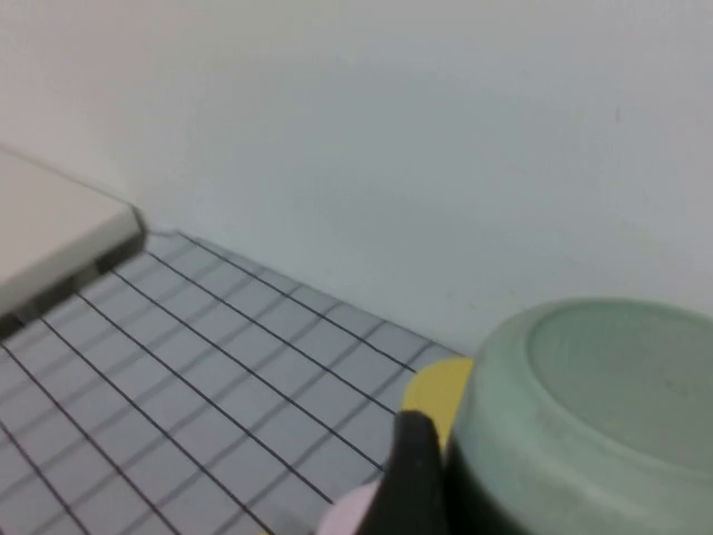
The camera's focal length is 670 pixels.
Query: What's the depth of pixel x=426, y=182 in this frame? Give it in centimeters. Digits only.
Result: 45.4
Query: Give the depth of pixel x=702, y=235 relative to the camera. Give it in centimeters. Digits only.
Result: 35.6
Query: I'd like to know the distance between pixel x=309, y=57 and pixel x=702, y=235. Give it in centimeters. Digits only.
Result: 26.2
Query: What's the distance from my viewpoint to pixel x=167, y=455? Give it in centimeters. Digits only.
Result: 48.0
